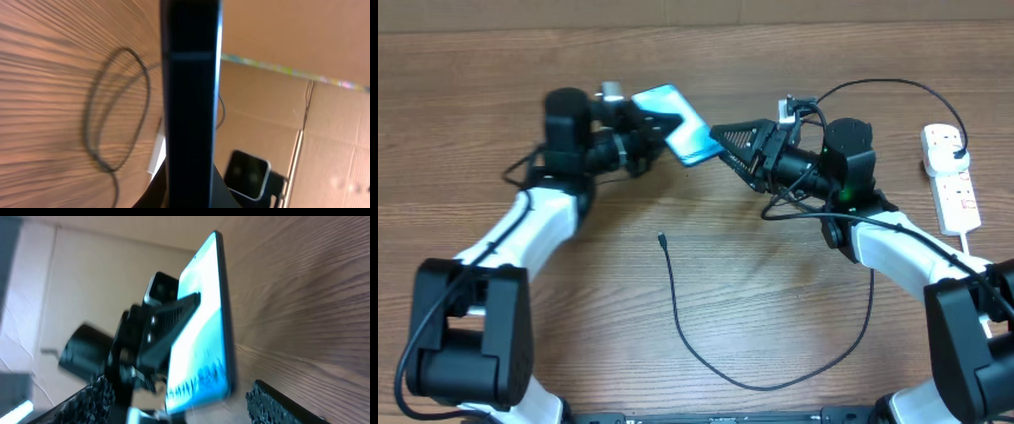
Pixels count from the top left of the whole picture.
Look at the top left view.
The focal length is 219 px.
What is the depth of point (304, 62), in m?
0.81
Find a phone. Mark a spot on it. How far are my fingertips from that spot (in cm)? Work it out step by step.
Where the fingertips would meet: pixel (189, 164), depth ≈ 9.5 cm
Phone: pixel (247, 175), depth ≈ 22.5 cm
Ahead = object depth − fingertip depth = 22.5 − 9.5 = 13.0 cm
Right of the fingertips ≈ 5.9 cm
Down from the fingertips ≈ 5.7 cm
Straight-line distance = √(ahead² + right² + down²) = √(13.0² + 5.9² + 5.7²) = 15.4 cm
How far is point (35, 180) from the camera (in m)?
0.23
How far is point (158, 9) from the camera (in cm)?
40.1
